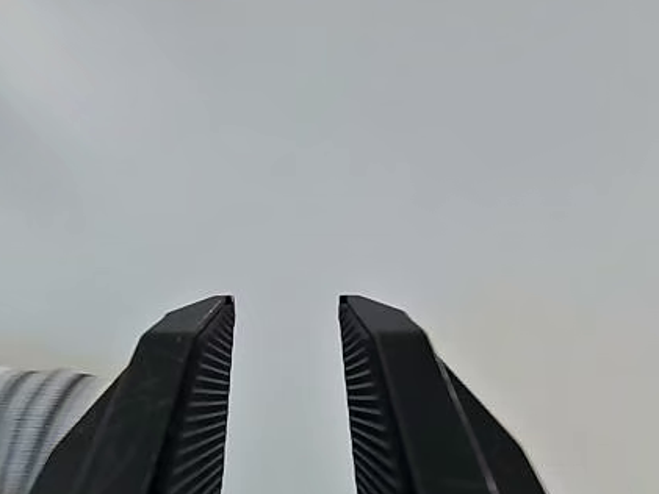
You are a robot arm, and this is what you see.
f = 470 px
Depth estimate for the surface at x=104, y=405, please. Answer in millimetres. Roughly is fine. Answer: ~61 mm.
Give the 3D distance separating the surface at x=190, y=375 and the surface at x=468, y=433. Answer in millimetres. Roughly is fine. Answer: ~38 mm.
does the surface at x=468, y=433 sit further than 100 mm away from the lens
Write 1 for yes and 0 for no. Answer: 0
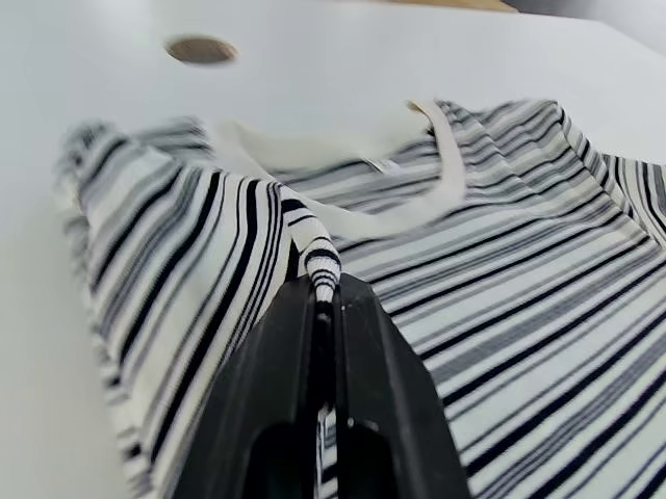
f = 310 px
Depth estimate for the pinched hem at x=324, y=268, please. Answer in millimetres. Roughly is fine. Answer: ~96 mm.
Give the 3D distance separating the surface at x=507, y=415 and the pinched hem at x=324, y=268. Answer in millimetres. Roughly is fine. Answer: ~92 mm.
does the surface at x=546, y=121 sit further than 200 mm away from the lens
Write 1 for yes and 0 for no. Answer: 1
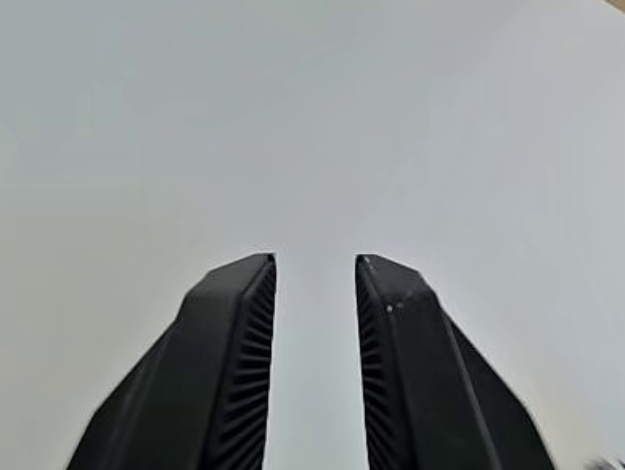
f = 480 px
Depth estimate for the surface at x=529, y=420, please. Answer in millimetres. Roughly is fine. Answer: ~59 mm.
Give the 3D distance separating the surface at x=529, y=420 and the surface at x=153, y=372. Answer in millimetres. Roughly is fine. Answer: ~48 mm.
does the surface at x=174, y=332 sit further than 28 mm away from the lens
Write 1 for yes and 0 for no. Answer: 1
